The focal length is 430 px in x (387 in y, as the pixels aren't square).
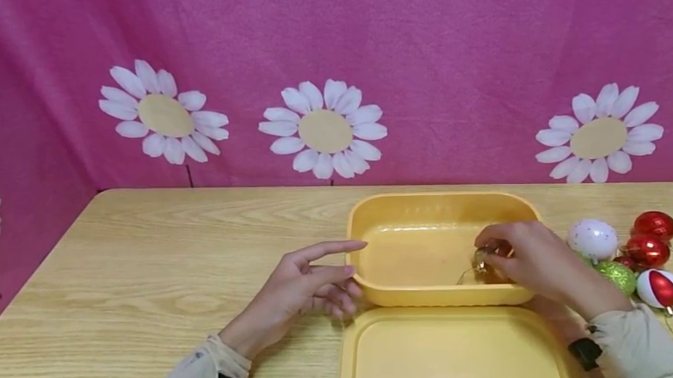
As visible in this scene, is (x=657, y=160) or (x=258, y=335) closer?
(x=258, y=335)

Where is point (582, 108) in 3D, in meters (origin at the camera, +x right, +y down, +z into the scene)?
(0.336, -0.122, 0.557)

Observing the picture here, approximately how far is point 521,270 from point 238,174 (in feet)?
1.497

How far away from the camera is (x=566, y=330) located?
0.469 meters

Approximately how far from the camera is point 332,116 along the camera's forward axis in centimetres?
61.5

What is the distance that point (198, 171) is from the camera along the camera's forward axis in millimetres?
706

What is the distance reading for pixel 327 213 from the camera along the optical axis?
66.0 centimetres

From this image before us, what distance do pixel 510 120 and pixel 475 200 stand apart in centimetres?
13.4

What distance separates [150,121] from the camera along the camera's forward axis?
0.641m

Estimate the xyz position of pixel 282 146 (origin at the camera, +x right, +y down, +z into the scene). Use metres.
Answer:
(-0.081, -0.072, 0.663)

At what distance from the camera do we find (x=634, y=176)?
633 millimetres

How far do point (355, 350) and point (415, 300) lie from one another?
9.1cm

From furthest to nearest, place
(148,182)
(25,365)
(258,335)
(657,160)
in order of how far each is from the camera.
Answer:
(148,182)
(657,160)
(25,365)
(258,335)

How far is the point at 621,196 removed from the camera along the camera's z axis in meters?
0.627

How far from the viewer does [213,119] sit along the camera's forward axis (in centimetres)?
61.3

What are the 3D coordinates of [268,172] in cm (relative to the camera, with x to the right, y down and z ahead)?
(-10.8, -3.0, 70.1)

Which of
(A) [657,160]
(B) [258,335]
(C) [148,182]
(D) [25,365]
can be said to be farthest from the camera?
(C) [148,182]

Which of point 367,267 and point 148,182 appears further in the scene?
point 148,182

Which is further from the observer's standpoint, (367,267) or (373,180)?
(373,180)

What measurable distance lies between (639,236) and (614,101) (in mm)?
202

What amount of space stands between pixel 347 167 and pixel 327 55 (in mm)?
200

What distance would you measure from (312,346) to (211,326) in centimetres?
12.6

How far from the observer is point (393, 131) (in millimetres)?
617
